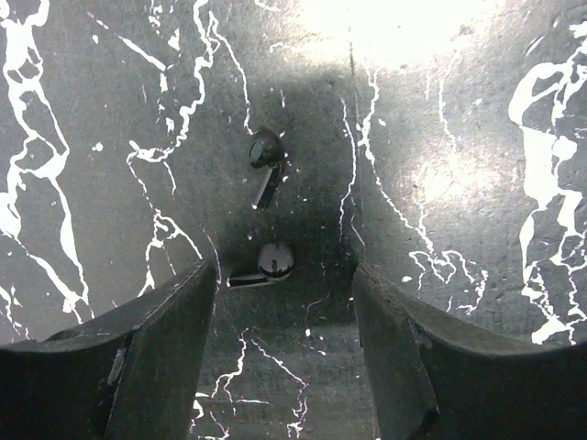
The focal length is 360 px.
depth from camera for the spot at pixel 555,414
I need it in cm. Roughly 4.0 centimetres.
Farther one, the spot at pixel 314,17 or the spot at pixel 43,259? The spot at pixel 43,259.
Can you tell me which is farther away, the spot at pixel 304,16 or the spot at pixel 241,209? The spot at pixel 241,209.
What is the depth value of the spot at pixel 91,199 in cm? Roughly 15.2 centimetres.
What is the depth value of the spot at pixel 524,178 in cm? Roughly 13.2 centimetres.
